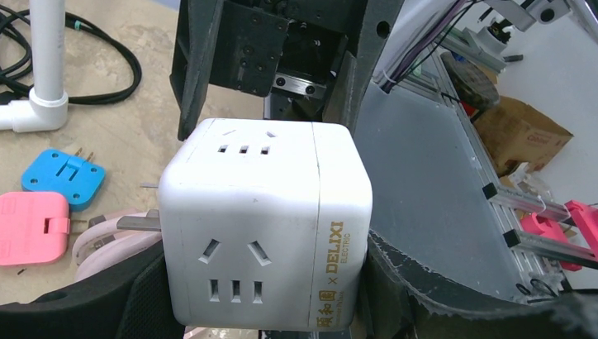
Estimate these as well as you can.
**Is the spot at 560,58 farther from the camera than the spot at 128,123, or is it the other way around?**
The spot at 560,58.

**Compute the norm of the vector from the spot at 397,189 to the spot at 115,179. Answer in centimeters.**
~44.8 cm.

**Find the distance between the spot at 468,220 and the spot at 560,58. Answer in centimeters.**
~263.1 cm.

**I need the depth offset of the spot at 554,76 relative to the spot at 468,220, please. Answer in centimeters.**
~189.4 cm.

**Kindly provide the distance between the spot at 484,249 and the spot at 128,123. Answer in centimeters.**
~62.6 cm.

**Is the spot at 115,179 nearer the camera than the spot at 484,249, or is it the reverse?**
The spot at 115,179.

